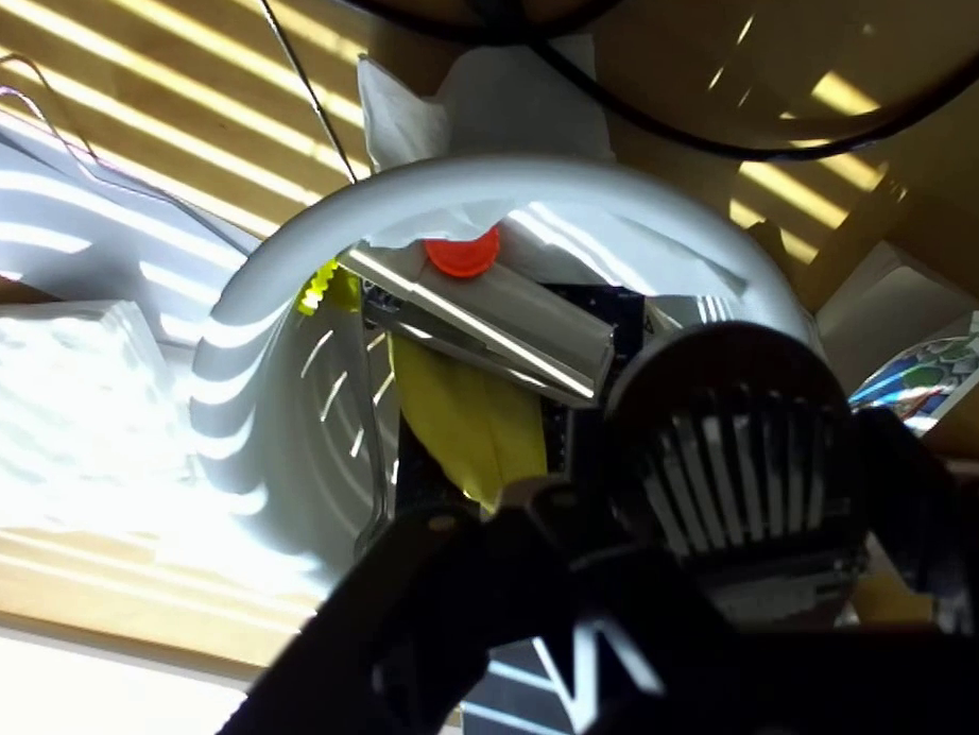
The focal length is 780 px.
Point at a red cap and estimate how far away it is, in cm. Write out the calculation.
Location: (462, 258)
Endpoints: (432, 262), (499, 247)
Size in the image = sqrt((499 - 432)**2 + (262 - 247)**2) = 69 px
Real size ~ 2.9 cm
Distance = focal length * real size / size in the image = 780 * 2.9 / 69 = 32.8 cm
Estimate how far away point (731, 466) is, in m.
0.148
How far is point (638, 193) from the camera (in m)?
0.278
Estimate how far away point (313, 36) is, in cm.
37.9
